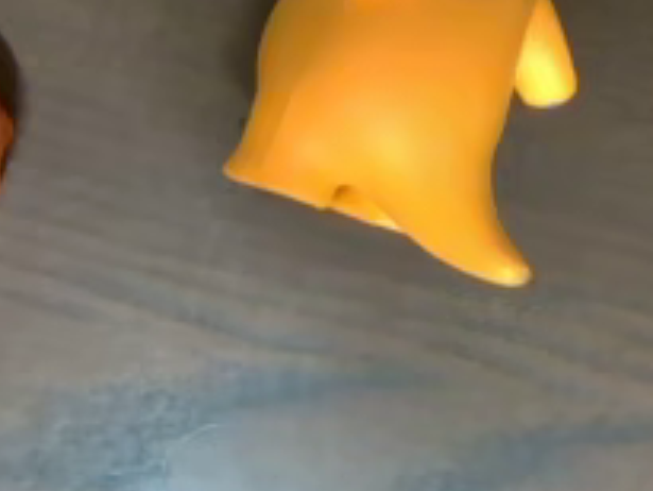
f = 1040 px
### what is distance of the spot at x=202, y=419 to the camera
Approx. 28.6cm

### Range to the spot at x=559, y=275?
Approx. 28.6cm

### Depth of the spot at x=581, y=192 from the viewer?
Approx. 28.6cm

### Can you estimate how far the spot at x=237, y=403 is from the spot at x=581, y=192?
Approx. 11.1cm

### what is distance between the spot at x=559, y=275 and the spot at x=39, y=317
Approx. 14.1cm

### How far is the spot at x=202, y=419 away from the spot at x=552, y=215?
Approx. 11.1cm

